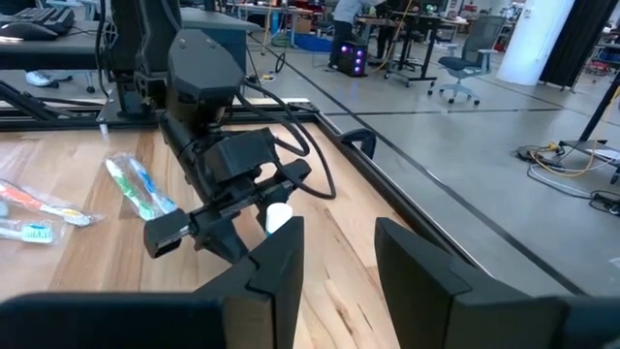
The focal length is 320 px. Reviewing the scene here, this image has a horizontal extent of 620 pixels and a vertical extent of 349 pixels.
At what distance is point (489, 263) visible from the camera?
63.18 inches

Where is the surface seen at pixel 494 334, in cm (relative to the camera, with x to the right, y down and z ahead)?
(2.8, 2.4, 4.8)

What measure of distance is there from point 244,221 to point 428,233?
9.20 inches

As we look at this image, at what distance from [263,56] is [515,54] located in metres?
4.05

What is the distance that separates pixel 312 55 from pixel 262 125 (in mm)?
5404

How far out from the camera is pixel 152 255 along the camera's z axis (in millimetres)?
273

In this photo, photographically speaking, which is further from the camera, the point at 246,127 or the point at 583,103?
the point at 583,103

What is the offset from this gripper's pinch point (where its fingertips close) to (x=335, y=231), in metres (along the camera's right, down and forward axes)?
(0.022, 0.053, 0.293)

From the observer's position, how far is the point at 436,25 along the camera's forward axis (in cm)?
444.4

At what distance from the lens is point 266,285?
0.06 metres

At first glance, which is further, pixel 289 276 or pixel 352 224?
pixel 352 224

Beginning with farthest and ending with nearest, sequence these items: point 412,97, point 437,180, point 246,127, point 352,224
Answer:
point 412,97
point 437,180
point 246,127
point 352,224

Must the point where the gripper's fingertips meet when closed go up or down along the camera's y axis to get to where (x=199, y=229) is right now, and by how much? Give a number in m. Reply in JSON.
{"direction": "down", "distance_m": 0.029}

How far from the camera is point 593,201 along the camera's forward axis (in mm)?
2288

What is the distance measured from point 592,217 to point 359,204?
8.053ft

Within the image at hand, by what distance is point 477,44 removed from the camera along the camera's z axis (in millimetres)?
3727

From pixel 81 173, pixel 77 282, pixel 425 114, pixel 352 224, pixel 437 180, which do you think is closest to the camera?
pixel 77 282

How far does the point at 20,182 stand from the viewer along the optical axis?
0.42 meters

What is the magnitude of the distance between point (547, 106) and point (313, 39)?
12.715 feet

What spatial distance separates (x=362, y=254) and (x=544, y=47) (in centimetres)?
602.9

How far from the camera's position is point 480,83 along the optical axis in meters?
5.19

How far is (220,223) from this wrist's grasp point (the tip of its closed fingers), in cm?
20.1

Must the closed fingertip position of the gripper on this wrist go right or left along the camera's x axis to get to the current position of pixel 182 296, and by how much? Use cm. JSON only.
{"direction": "left", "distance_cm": 2.5}

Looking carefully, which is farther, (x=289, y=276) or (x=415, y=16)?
(x=415, y=16)

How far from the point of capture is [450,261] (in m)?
0.07

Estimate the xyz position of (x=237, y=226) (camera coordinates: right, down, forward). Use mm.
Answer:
(-90, 63, 390)

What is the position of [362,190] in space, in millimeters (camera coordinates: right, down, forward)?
(82, 24, 493)
